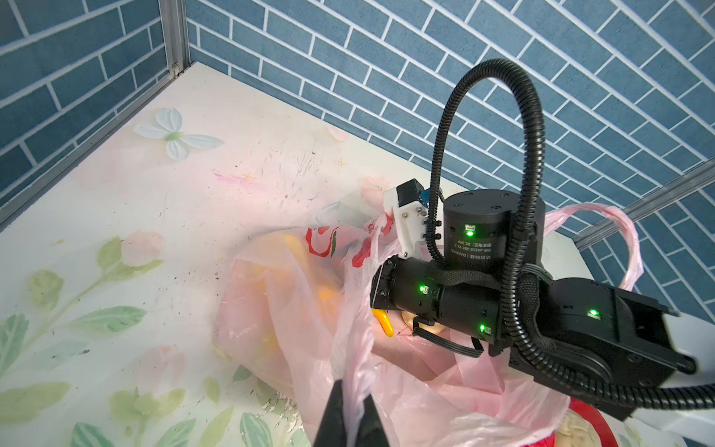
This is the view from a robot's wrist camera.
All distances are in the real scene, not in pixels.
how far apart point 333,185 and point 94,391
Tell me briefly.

Close to 39.7cm.

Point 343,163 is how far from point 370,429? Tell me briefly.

Looks like 50.7cm.

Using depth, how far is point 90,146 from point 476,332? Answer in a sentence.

That's roughly 57.2cm.

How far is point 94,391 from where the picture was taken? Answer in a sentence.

That's 21.9cm.

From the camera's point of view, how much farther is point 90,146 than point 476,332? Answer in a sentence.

It's 17.6cm deeper.

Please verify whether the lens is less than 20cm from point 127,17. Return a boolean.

false

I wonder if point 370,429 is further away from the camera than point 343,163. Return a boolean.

false

